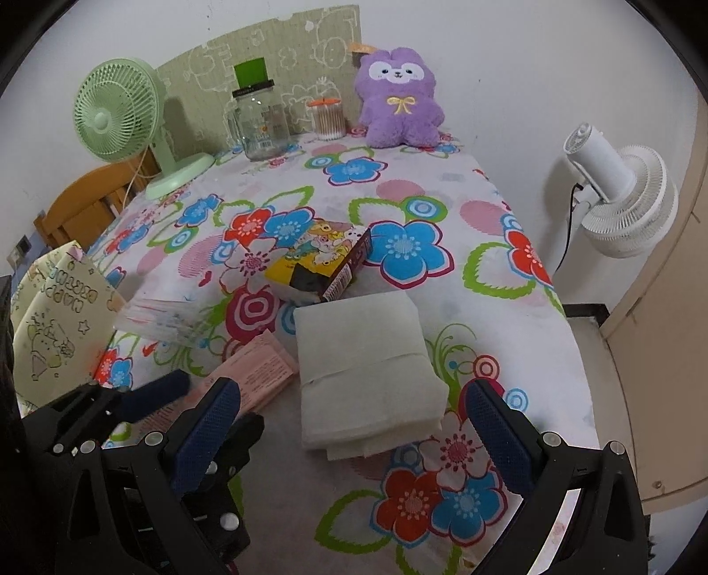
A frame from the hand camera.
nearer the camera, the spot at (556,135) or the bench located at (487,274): bench located at (487,274)
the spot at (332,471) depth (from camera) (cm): 12.1
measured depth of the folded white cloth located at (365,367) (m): 0.130
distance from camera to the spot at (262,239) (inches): 9.9
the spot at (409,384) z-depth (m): 0.119
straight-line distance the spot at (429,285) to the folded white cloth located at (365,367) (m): 0.091
